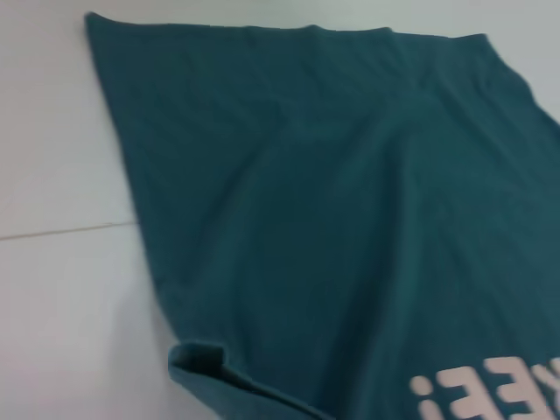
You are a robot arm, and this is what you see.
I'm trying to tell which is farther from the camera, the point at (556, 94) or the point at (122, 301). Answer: point at (556, 94)
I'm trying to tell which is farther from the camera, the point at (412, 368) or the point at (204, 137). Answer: point at (204, 137)
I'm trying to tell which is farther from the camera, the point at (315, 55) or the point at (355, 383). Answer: point at (315, 55)
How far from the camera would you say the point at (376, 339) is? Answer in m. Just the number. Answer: 0.355
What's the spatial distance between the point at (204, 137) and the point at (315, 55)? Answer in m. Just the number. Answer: 0.215
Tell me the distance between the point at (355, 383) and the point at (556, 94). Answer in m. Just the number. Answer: 0.545
